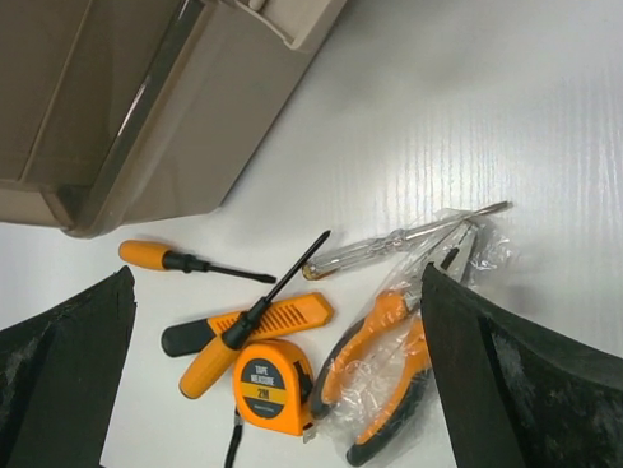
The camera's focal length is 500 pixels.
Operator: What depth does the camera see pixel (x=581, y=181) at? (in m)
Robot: 0.240
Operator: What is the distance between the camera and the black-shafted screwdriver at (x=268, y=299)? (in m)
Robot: 0.332
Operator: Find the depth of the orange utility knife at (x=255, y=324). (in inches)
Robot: 13.3
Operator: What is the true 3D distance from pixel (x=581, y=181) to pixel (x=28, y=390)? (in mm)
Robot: 240
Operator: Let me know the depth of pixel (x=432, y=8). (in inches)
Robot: 11.1
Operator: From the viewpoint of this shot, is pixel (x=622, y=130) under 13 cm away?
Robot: No
